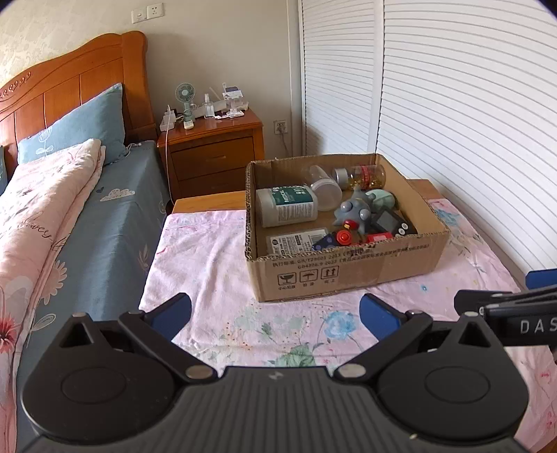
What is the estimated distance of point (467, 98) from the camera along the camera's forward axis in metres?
0.394

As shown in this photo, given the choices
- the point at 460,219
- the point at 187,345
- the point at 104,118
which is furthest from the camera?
the point at 104,118

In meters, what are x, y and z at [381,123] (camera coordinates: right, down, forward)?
(0.351, -0.361, 0.743)

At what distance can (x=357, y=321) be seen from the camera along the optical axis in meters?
0.280

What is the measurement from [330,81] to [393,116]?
496mm

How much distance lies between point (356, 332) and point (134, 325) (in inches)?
9.88

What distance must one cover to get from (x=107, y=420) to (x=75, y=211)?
0.872 metres

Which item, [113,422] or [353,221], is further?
[353,221]

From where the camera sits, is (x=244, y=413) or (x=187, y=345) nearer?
(x=244, y=413)

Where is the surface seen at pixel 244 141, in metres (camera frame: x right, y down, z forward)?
(-0.133, -0.415, 1.115)

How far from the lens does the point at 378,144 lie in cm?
79.8

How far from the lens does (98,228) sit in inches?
23.84

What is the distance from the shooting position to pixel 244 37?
1.109 m

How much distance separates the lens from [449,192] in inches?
21.44

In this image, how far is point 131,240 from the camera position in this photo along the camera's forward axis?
626 mm

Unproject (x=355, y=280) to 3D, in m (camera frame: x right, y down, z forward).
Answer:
(0.098, 0.056, 0.299)

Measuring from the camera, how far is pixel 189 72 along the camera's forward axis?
1148mm

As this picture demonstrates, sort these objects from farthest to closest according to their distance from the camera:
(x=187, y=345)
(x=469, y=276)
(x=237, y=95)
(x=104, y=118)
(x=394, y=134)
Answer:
(x=237, y=95)
(x=104, y=118)
(x=394, y=134)
(x=469, y=276)
(x=187, y=345)

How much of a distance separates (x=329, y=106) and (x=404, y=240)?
105.7cm

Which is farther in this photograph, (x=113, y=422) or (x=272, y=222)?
(x=272, y=222)

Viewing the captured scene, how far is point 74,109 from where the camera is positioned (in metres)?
0.849

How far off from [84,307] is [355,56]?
1.122m

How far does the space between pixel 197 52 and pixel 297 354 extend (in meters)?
1.448
